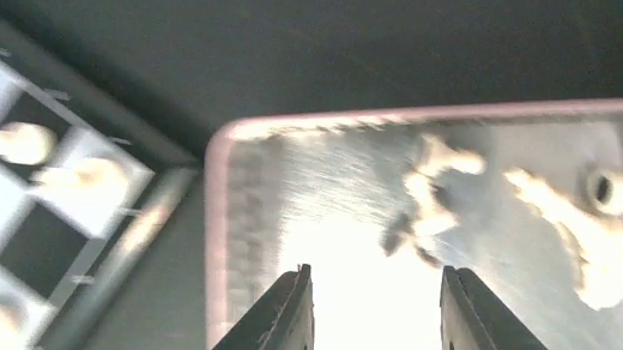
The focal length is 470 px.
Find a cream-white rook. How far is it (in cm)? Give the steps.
Position in the image: (20, 143)
Endpoints: (19, 122), (19, 163)
Apparent size = 163 - 122 = 41 px
True size ≈ 1.6 cm
Depth = focal length · true size / apparent size = 470 · 1.6 / 41 = 18.3 cm
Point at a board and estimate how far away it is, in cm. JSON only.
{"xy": [78, 201], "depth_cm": 18.0}
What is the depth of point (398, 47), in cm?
19.5
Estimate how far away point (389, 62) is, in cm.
19.5
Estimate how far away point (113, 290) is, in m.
0.18
